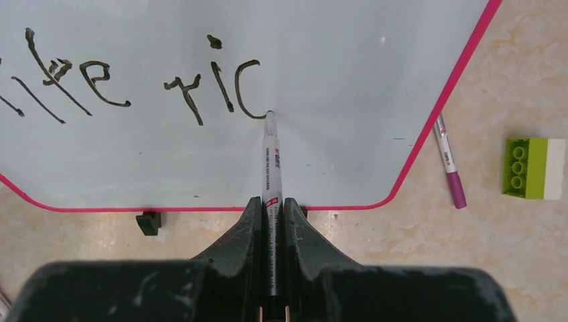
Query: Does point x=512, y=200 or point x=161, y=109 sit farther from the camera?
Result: point x=512, y=200
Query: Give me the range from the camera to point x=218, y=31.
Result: roughly 15.2 centimeters
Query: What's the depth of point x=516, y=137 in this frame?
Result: roughly 32.1 centimeters
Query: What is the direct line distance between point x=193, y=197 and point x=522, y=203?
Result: roughly 36.3 centimeters
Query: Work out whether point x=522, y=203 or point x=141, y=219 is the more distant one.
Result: point x=522, y=203
